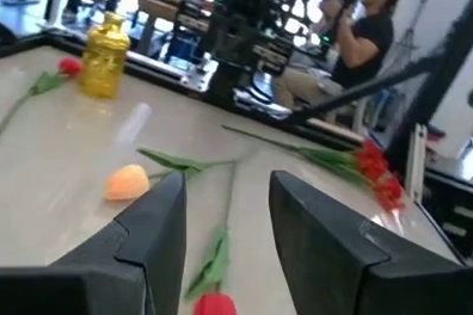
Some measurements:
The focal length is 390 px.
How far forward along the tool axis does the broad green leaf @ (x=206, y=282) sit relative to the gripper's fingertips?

16.4 cm.

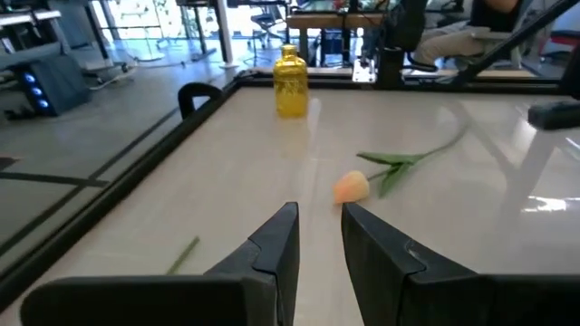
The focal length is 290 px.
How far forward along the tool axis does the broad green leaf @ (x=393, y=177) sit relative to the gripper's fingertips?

26.5 cm.

